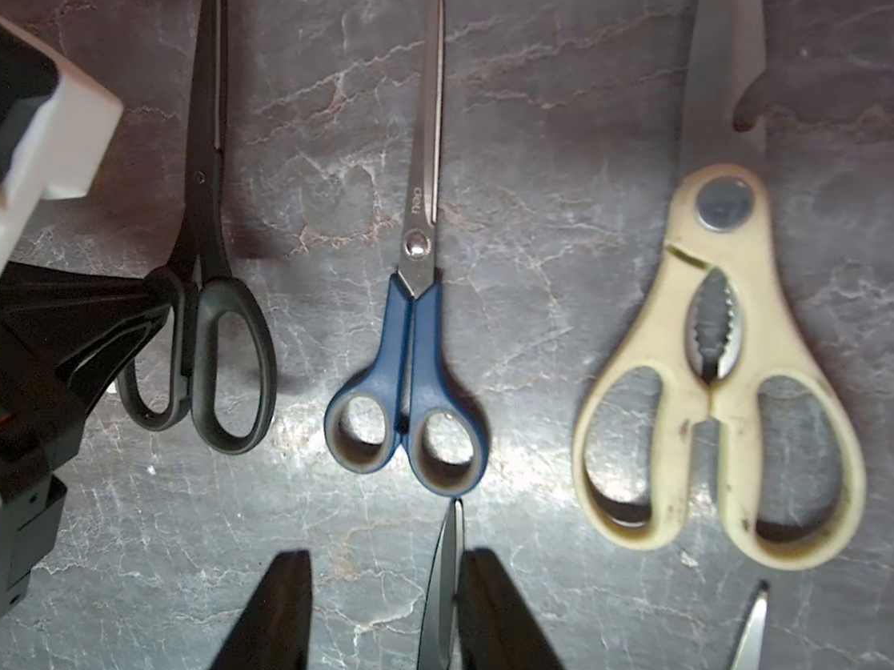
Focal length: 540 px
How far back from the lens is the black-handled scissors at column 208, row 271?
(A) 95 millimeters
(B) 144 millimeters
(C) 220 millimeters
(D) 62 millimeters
(C) 220 millimeters
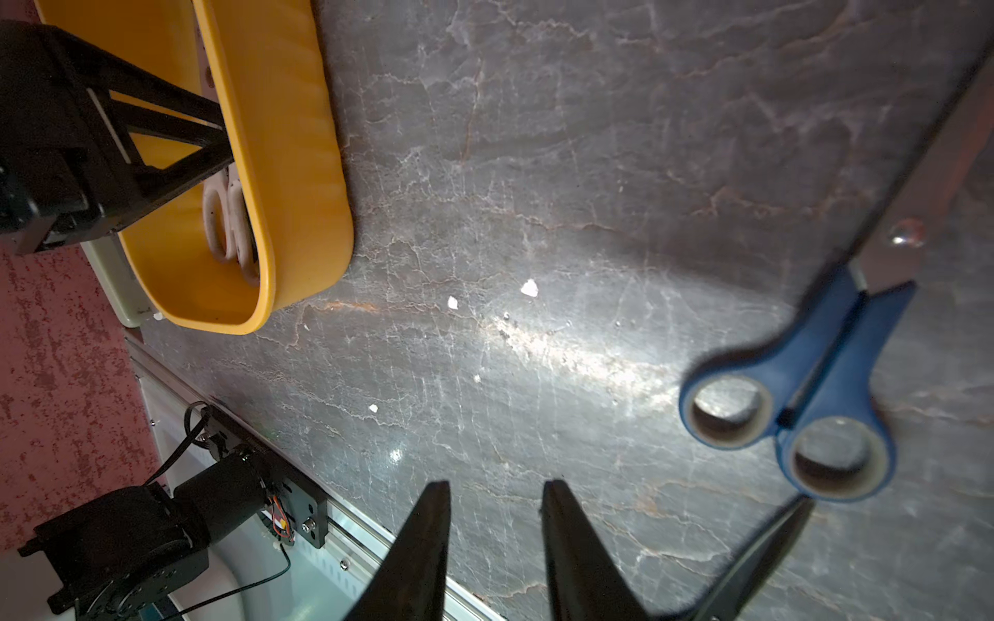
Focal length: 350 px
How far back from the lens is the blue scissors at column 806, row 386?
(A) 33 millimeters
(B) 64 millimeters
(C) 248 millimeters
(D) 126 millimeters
(D) 126 millimeters
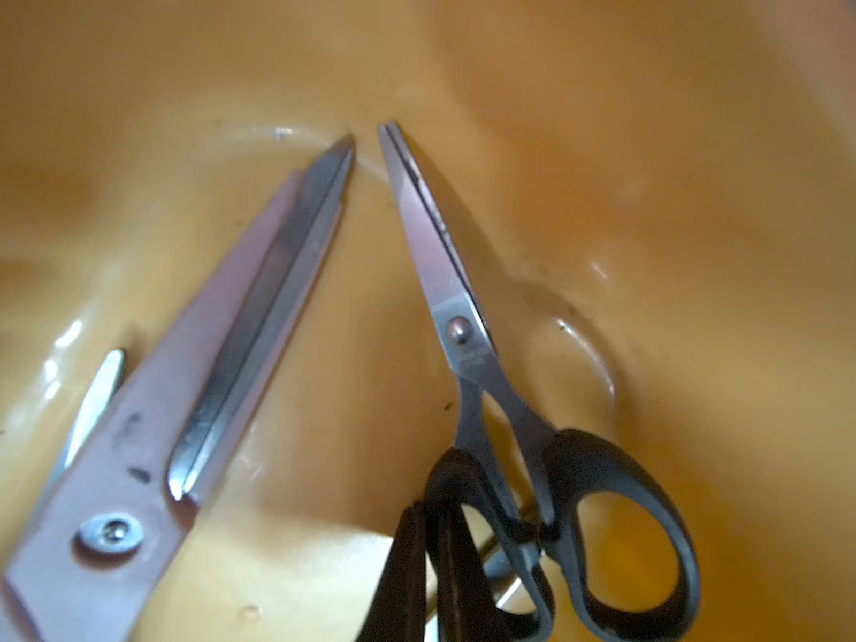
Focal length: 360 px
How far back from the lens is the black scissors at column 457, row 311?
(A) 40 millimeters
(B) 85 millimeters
(B) 85 millimeters
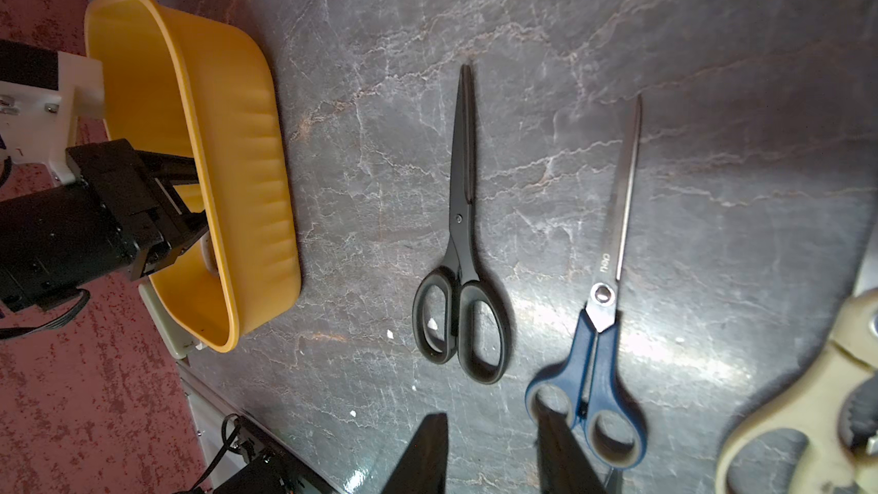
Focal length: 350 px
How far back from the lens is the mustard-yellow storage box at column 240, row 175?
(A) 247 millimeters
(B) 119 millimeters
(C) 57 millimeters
(A) 247 millimeters
